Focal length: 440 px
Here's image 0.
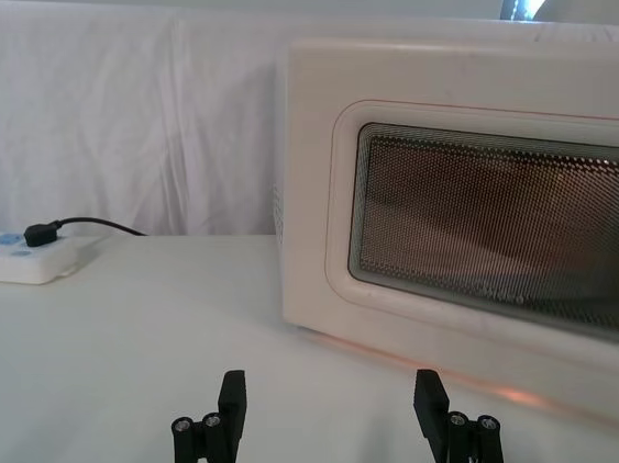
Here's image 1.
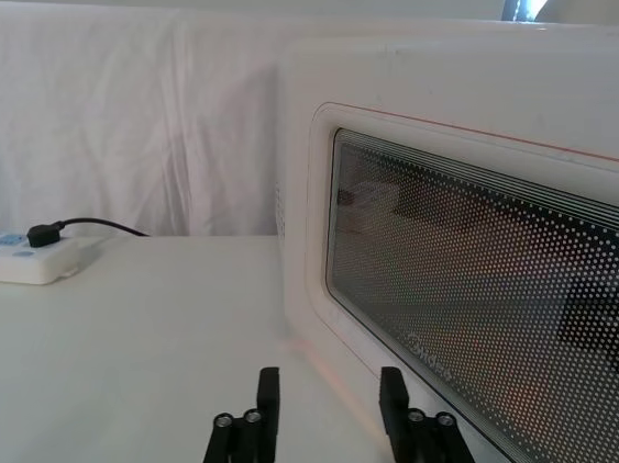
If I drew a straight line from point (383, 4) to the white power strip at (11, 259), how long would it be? 75.3 cm.
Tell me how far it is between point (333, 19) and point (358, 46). 41.2 cm.
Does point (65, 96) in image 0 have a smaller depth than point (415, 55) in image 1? No.
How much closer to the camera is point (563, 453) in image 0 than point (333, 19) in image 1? 33.0 cm.
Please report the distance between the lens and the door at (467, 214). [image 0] 30.2 cm.
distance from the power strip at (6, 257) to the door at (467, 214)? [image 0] 46.5 cm.
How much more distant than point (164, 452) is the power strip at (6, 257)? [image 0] 18.8 cm.
